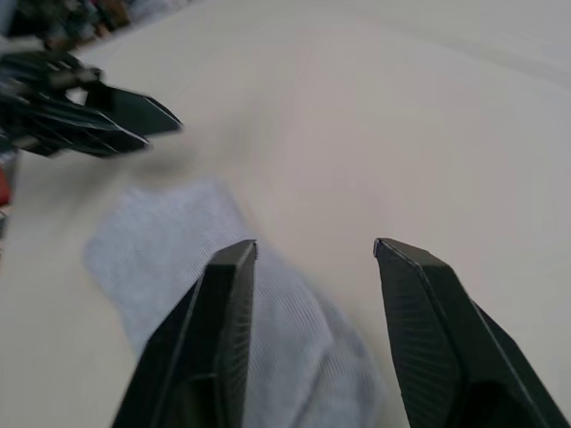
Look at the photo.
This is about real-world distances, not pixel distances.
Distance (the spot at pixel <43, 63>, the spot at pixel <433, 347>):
25.3 centimetres
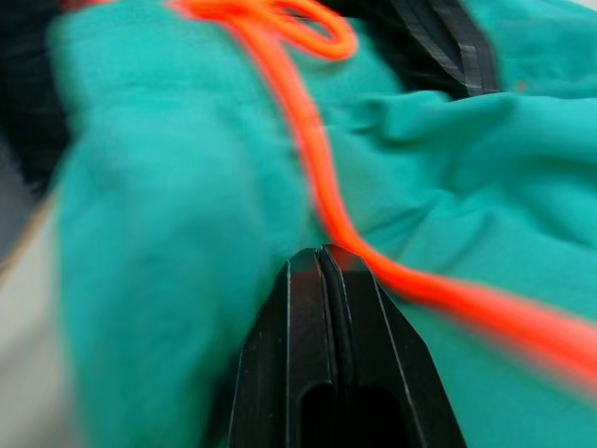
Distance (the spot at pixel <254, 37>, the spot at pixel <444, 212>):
7.3 centimetres
